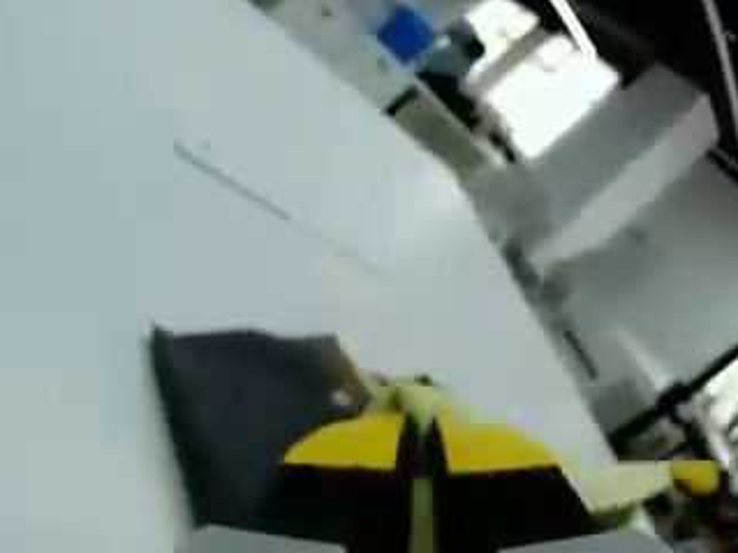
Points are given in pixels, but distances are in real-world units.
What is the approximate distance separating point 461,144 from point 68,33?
8.426 feet

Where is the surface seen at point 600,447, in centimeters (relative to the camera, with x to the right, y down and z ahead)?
(35.0, 28.0, 67.7)

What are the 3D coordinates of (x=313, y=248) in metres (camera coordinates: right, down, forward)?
(-0.049, -0.024, 0.433)

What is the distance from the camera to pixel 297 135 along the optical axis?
0.57 metres

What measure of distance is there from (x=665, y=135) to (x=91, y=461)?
14.754 ft

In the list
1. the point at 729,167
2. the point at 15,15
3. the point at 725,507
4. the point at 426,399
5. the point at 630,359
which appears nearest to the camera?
the point at 426,399

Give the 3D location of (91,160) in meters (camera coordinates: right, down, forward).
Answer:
(-0.178, -0.066, 0.270)

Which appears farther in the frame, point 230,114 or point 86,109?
point 230,114

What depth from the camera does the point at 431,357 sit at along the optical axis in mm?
468

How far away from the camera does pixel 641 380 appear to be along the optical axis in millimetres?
1935

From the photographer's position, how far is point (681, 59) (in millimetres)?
3613

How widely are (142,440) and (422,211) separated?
64.6cm

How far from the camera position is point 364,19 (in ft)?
8.30

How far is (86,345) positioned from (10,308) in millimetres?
41

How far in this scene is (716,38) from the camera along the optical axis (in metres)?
2.55

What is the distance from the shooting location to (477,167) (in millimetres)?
2704

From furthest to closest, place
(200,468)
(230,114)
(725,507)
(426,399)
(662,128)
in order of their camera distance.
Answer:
(662,128)
(230,114)
(725,507)
(200,468)
(426,399)

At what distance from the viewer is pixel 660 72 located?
375.0cm

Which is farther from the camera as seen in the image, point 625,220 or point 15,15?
point 625,220

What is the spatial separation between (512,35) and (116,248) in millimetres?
6104

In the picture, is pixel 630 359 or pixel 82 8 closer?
pixel 82 8

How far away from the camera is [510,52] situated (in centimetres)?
529.2

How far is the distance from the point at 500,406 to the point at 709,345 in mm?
4355
